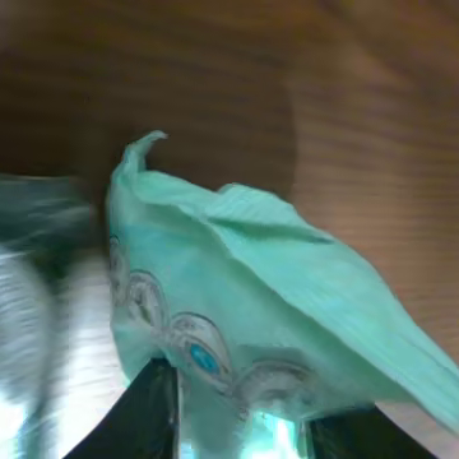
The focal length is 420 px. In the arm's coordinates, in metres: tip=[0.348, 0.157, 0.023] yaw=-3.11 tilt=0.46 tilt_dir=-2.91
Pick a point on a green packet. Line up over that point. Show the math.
Green packet: pixel (245, 293)
Spot straight below the gripper: (179, 311)
Error right in the image: about -0.002 m
Error up in the image: about 0.028 m
Image right, in the arm's axes = (cos(yaw), sin(yaw)) = (cos(-3.11), sin(-3.11)) = (-1.000, -0.032)
Image up, in the arm's axes = (-sin(yaw), cos(yaw)) = (0.032, -1.000)
Move = error right * image right + error up * image up = -0.002 * (-1.000, -0.032) + 0.028 * (0.032, -1.000) = (0.003, -0.028) m
New position = tip + move = (0.348, 0.157) + (0.003, -0.028) = (0.351, 0.129) m
Distance to move = sqrt(0.003^2 + (-0.028)^2) = 0.028 m
Lined up before the move (within 0.02 m)? 0.028 >= 0.02, so no
